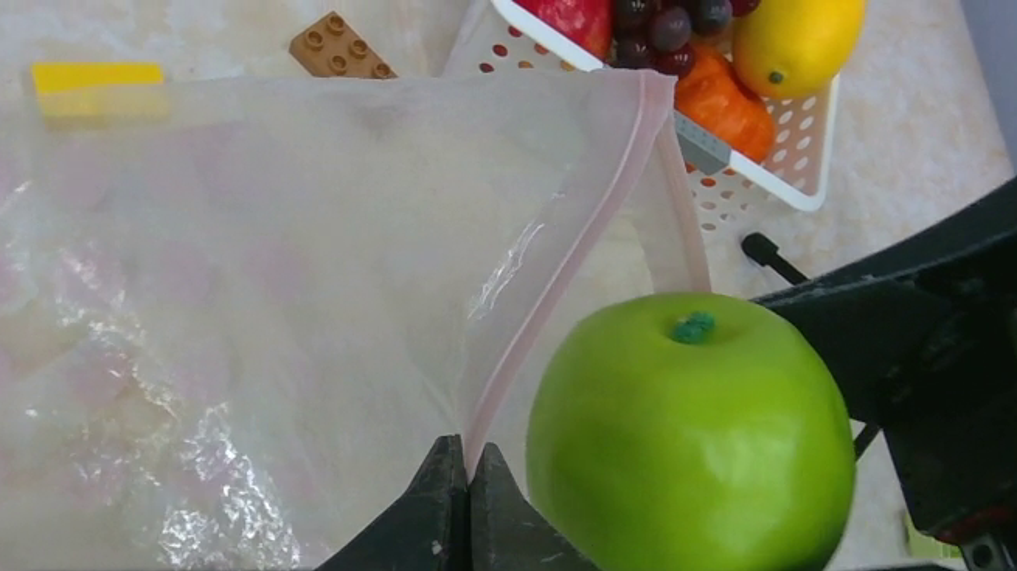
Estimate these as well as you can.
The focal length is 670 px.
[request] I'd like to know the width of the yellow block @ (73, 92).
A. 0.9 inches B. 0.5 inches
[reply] A. 0.9 inches
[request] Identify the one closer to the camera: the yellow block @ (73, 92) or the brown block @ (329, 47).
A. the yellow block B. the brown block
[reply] A. the yellow block
